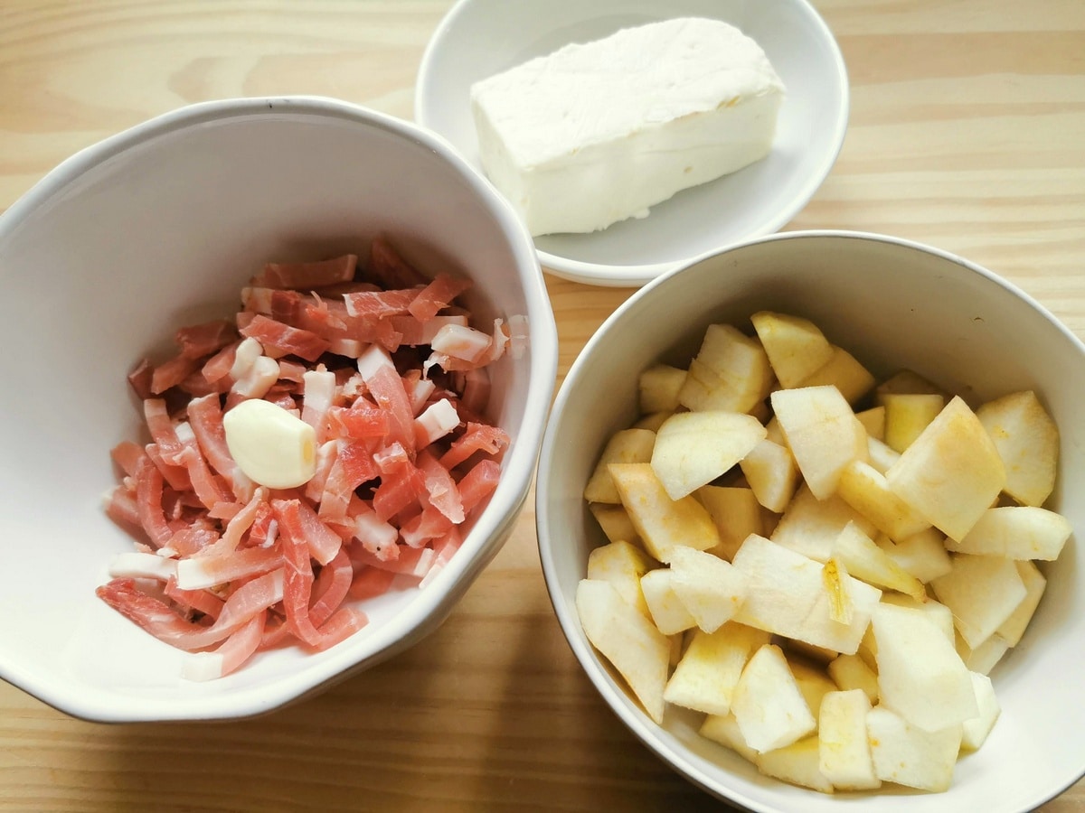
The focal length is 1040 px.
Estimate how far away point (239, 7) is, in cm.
40.0
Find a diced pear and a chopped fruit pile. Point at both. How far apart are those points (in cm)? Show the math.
Diced pear: at (797, 597), depth ≈ 25.7 cm
Chopped fruit pile: at (819, 554), depth ≈ 26.8 cm
Difference across the image ≈ 1.2 cm
Depth difference = 26.8 - 25.7 = 1.1 cm
Total distance = √(difference across the image² + depth difference²) = √(1.2² + 1.1²) = 1.6 cm
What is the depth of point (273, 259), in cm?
30.6
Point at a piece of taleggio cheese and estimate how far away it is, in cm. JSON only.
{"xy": [625, 121], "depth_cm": 34.6}
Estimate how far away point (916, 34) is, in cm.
38.2
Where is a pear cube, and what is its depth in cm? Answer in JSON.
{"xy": [950, 471], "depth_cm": 25.6}
